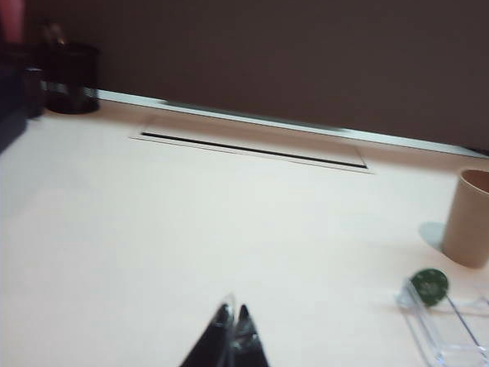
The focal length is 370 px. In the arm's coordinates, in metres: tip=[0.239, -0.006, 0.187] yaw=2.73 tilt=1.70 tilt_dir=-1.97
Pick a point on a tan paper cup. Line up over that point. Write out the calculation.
Tan paper cup: at (488, 205)
Spot straight below the gripper: below the image
Offset right in the image ~ 0.237 m
Offset up in the image ~ 0.266 m
Image right, in the arm's axes = (cos(yaw), sin(yaw)) = (cos(2.73), sin(2.73)) = (-0.916, 0.400)
Image up, in the arm's axes = (-sin(yaw), cos(yaw)) = (-0.400, -0.916)
Move = offset right * image right + offset up * image up = 0.237 * (-0.916, 0.400) + 0.266 * (-0.400, -0.916) = (-0.323, -0.149) m
New position = tip + move = (0.239, -0.006) + (-0.323, -0.149) = (-0.084, -0.155) m
Length of the move = sqrt((-0.323)**2 + (-0.149)**2) = 0.356 m
Already lined up (within 0.02 m)? 0.356 >= 0.02, so no
